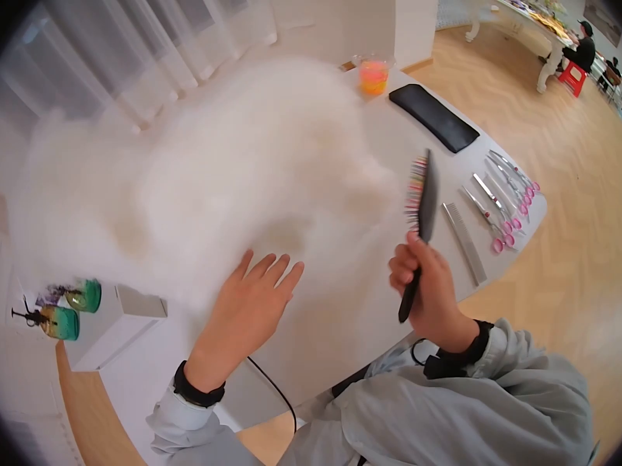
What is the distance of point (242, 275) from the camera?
0.278 metres

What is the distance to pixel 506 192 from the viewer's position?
1.149 feet

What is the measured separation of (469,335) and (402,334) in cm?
12.6

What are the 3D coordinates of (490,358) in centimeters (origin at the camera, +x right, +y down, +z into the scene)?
(22.7, 16.0, 20.8)

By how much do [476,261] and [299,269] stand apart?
296 millimetres

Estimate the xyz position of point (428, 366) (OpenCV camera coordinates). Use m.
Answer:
(0.156, 0.178, 0.254)

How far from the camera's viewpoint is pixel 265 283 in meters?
0.263

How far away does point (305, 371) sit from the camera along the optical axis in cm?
32.8

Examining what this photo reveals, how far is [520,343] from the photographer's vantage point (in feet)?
0.674

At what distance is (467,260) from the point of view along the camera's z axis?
0.336 meters

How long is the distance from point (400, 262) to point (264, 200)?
165 millimetres

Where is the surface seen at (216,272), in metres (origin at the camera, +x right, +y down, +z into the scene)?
(-0.105, 0.043, 0.248)

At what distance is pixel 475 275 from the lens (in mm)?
325

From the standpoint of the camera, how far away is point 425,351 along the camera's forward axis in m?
0.332

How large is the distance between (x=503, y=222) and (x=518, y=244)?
53 millimetres

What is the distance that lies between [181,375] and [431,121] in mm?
610

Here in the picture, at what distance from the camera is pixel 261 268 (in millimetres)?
296
